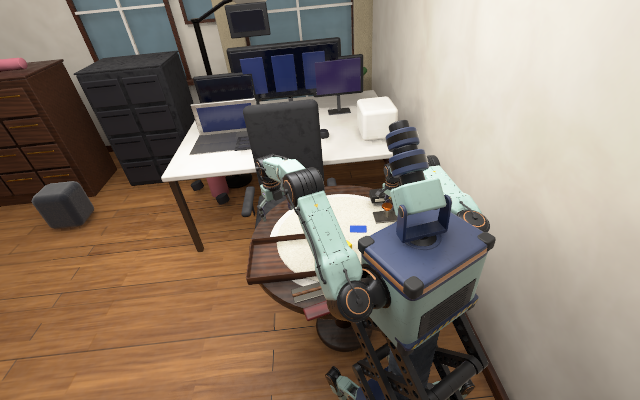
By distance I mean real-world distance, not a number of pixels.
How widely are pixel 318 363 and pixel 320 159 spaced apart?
125.6cm

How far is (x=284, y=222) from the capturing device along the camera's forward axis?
1744 mm

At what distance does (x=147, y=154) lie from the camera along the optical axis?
11.311 ft

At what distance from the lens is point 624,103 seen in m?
0.883

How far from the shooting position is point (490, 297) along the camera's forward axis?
5.620ft

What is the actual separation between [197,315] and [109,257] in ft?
3.699

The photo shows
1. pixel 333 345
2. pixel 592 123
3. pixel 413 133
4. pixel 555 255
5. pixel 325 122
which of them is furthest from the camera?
pixel 325 122

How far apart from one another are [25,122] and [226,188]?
187.4 centimetres

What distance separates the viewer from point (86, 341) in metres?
2.169

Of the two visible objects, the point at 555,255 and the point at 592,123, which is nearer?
the point at 592,123

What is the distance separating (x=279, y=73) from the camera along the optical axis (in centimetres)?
271.5

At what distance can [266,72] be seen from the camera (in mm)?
2711

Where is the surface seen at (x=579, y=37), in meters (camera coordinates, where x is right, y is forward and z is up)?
(0.786, 1.002, 0.492)

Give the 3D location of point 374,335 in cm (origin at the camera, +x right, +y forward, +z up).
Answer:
(33.7, 204.5, -83.8)

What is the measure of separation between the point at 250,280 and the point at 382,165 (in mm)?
2549

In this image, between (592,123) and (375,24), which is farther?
(375,24)

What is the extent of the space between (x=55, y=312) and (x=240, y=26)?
8.093 feet

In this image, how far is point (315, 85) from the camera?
2.794 meters

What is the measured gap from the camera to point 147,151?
3.428 metres

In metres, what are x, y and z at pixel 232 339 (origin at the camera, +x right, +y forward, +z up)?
(-0.555, 2.098, -0.885)

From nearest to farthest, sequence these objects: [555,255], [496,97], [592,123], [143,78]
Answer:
[592,123], [555,255], [496,97], [143,78]

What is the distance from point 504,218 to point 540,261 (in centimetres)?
26.8

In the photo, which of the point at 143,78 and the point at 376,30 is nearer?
the point at 143,78
